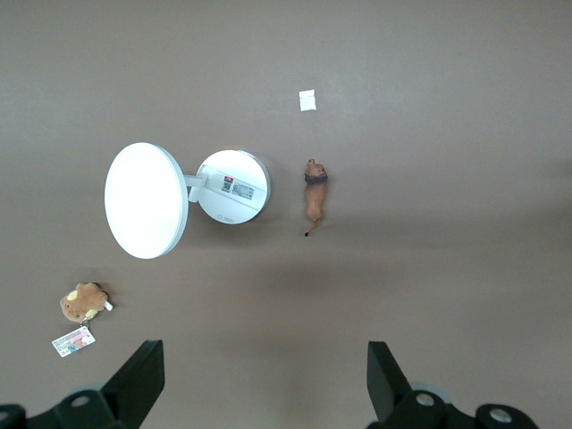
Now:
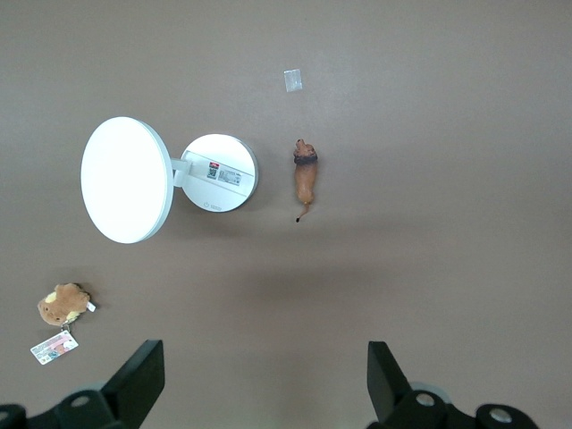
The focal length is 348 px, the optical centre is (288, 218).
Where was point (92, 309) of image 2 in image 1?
[109, 308]
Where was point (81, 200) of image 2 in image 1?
[102, 208]
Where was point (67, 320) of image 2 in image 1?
[86, 317]
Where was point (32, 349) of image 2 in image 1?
[53, 342]
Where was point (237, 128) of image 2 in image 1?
[252, 144]
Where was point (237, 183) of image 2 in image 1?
[249, 197]
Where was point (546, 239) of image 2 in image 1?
[553, 265]
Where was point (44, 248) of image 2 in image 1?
[67, 249]
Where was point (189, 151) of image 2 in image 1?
[205, 165]
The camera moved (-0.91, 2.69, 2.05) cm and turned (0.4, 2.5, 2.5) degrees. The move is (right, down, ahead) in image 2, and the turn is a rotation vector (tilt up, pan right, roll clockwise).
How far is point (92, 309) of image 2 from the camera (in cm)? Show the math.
In image 1: (109, 308)
Lens distortion: small
With the camera's turn undone = (109, 308) rotated by (-0.4, -2.5, -2.5) degrees = (93, 321)
Parallax in y = 321 - 309 = 12 px
Pixels from centre = 321 - 218 = 103 px
Depth = (focal length * move down - pixels from centre * move ahead) / parallax = (348 * 2.69 - 103 * 2.05) / 12 = (936.12 - 211.15) / 12 = 724.97 / 12 = 60.4 cm
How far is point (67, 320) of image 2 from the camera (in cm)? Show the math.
In image 1: (86, 317)
Lens distortion: small
With the camera's turn undone = (86, 317) rotated by (-0.4, -2.5, -2.5) degrees = (69, 332)
Parallax in y = 332 - 320 = 12 px
Pixels from centre = 332 - 218 = 114 px
Depth = (focal length * move down - pixels from centre * move ahead) / parallax = (348 * 2.69 - 114 * 2.05) / 12 = (936.12 - 233.7) / 12 = 702.42 / 12 = 58.5 cm
